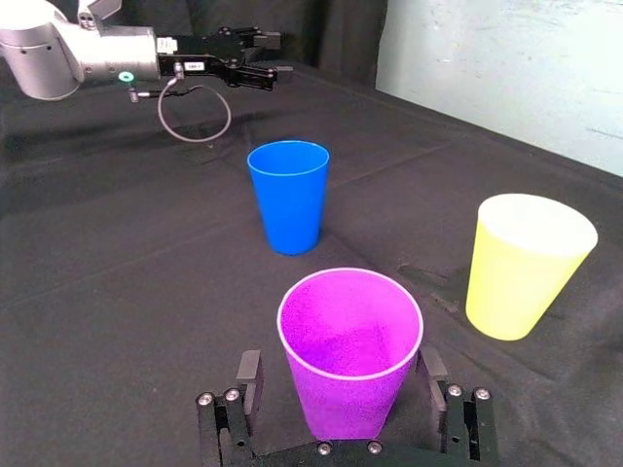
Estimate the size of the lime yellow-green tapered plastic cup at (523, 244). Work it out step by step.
Physical size ≈ 9.3 cm
Edge pixels: (468, 317), (556, 201)
Size in pixels = √((556 - 468)² + (317 - 201)²) = 146 px
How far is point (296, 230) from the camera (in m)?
0.31
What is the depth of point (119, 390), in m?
0.23
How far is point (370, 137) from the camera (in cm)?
53.5
